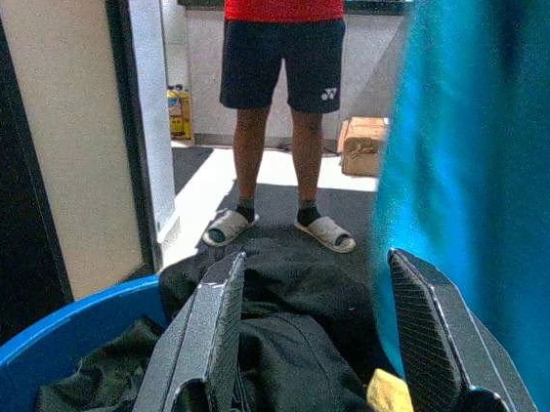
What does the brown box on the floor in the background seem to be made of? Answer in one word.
Cardboard

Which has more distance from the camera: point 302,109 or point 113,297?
Point 302,109 is more distant.

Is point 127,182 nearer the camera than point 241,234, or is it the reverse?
Looks like point 127,182.

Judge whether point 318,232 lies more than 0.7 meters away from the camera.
Yep

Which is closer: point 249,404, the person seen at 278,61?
Point 249,404 is the nearer one.

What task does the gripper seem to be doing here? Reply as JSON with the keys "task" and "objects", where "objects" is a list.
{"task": "handling laundry", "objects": ["dark clothes", "blue tub"]}

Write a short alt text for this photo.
Gripper above dark clothes, person standing beyond

